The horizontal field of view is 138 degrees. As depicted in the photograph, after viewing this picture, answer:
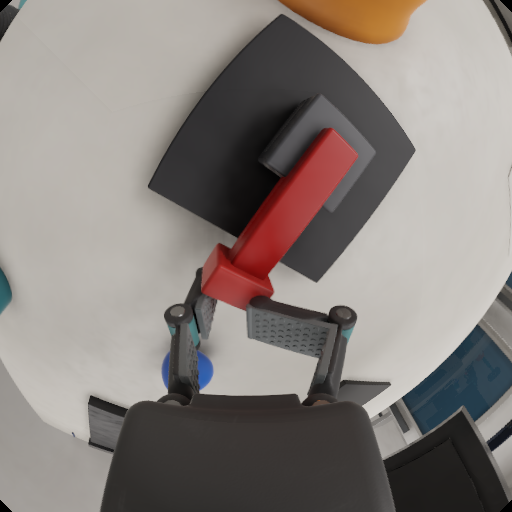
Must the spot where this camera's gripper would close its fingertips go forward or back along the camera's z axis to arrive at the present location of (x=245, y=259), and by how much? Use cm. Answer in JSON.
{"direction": "back", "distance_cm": 2.6}

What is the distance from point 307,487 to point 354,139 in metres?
0.137

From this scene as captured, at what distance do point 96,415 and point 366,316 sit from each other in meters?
0.528

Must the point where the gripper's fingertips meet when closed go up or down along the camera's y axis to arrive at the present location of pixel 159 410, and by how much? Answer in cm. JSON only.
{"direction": "down", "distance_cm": 1.8}

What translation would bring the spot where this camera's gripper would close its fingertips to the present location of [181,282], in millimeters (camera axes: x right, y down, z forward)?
(-58, -1, 35)

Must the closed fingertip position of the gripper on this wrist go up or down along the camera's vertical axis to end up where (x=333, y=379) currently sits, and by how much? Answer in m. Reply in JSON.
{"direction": "down", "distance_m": 0.025}

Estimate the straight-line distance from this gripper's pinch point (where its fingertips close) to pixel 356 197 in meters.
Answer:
0.100

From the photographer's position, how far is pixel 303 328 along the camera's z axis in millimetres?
95

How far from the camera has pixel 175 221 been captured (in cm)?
14.5

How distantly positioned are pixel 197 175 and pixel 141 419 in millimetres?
117

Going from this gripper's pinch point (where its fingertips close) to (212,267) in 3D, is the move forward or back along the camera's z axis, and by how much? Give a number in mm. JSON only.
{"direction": "back", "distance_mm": 27}

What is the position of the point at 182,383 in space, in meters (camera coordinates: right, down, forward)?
(-0.028, 0.049, 0.069)

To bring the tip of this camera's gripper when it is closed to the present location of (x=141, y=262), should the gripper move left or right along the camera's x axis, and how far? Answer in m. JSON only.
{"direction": "left", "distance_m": 0.088}

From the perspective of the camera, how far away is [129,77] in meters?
0.088

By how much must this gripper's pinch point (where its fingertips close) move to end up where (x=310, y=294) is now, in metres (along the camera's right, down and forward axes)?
(0.057, 0.014, 0.065)

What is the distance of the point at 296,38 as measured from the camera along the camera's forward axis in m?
0.079

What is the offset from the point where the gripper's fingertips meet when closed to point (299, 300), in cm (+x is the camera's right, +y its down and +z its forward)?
(4.7, 2.0, 6.6)

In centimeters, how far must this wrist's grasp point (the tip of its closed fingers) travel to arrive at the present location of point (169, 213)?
7.9

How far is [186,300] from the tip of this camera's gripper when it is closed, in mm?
42

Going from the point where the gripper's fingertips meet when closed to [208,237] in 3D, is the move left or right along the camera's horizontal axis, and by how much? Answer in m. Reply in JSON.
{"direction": "left", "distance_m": 0.031}
